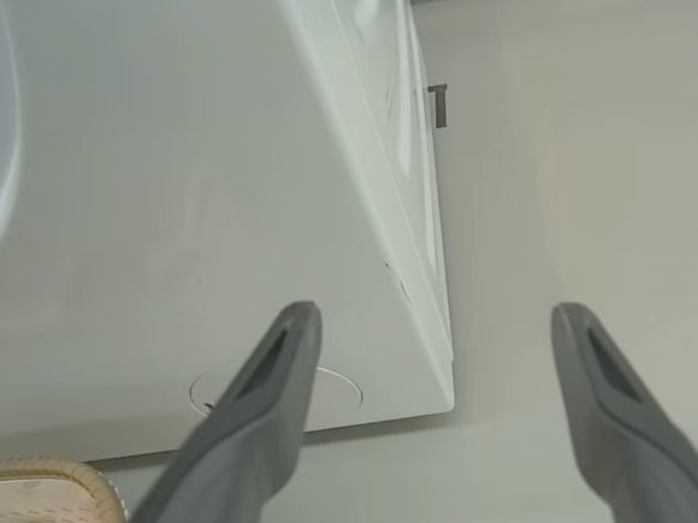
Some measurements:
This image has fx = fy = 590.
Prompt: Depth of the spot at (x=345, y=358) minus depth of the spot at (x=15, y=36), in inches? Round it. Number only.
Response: 5

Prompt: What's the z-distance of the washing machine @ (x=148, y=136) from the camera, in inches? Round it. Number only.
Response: 9

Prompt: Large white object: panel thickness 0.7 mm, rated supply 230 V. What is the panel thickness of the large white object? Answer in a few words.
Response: 0.7 mm

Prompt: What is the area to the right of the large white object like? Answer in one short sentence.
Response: It is a plain, pale greyish surface.

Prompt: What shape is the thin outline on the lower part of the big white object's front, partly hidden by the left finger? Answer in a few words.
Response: Round or oval

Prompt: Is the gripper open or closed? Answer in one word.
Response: Open

